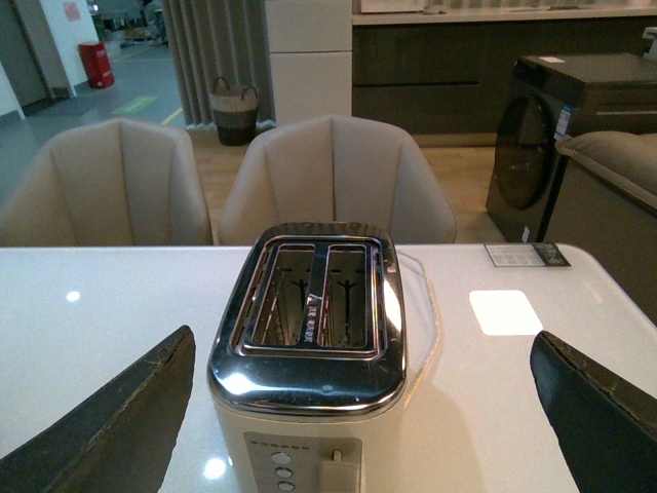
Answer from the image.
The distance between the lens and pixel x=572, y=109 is 1555 mm.
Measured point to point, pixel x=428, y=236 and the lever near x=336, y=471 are 642 mm apart.
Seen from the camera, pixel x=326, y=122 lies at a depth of 923 mm.
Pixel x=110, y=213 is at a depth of 973 mm.
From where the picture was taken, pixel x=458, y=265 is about 721 mm away.
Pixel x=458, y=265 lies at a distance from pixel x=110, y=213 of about 801 mm.
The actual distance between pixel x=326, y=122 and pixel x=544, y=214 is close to 1296 mm.
